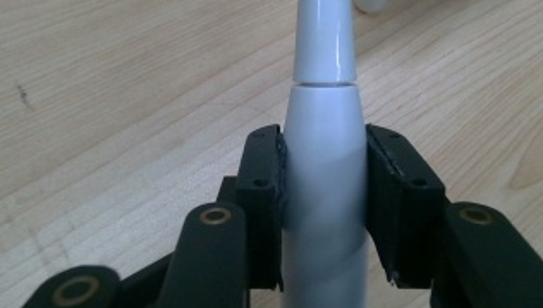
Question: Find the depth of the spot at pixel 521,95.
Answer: 0.195 m.

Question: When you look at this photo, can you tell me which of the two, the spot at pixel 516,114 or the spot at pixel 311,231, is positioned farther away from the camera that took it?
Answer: The spot at pixel 516,114.

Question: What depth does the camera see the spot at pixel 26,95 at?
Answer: 0.183 m.

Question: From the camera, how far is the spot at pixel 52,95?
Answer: 0.184 m.

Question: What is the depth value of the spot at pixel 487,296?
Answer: 0.054 m.

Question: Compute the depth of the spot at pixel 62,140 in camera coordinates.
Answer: 0.180 m.

